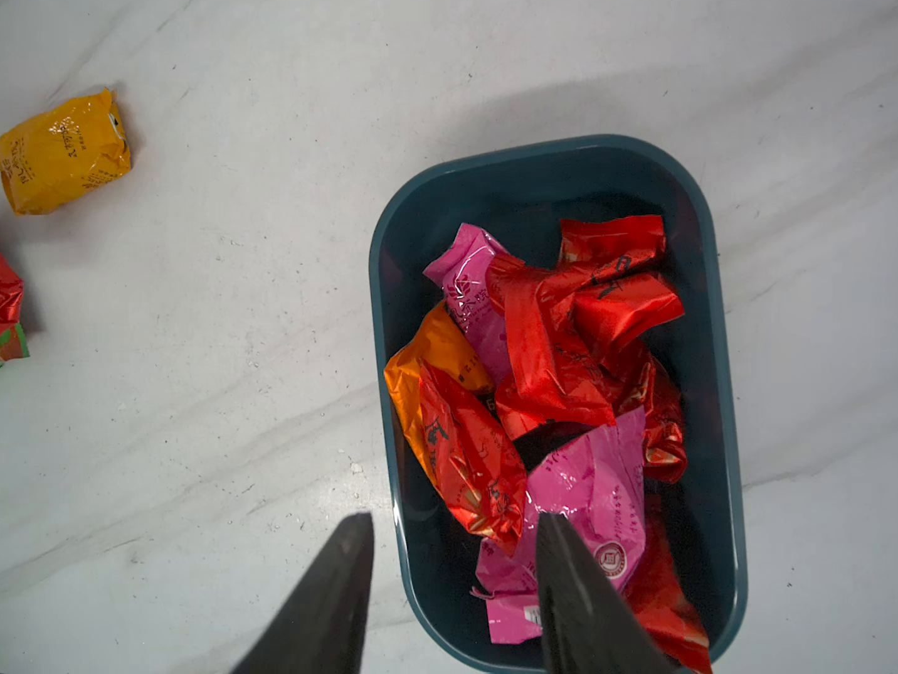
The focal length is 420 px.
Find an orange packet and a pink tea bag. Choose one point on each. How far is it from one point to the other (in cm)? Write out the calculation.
Orange packet: at (66, 152), depth ≈ 30.3 cm
Pink tea bag: at (585, 484), depth ≈ 19.0 cm
Gap across the image ≈ 38.2 cm
Depth gap = 30.3 − 19.0 = 11.3 cm
Total distance = √(gap across the image² + depth gap²) = √(38.2² + 11.3²) = 39.8 cm
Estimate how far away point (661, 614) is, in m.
0.184
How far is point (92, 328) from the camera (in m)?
0.333
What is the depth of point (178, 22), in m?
0.311
